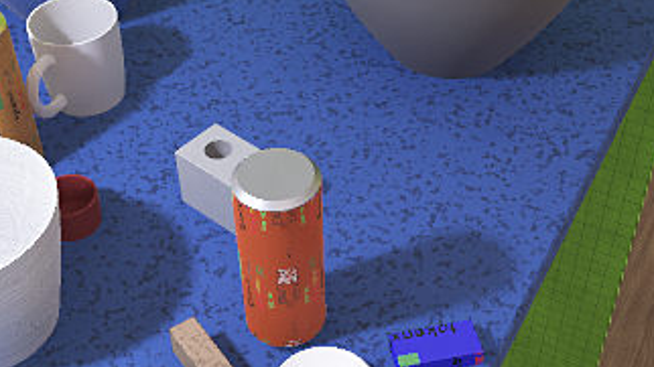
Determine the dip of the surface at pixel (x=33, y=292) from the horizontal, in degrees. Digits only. 79
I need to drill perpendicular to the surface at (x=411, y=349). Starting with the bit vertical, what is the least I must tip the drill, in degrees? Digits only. 0
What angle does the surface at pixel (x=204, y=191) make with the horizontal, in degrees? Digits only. 90
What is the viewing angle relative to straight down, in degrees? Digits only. 46
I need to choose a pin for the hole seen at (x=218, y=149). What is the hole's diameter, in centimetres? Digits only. 2.1
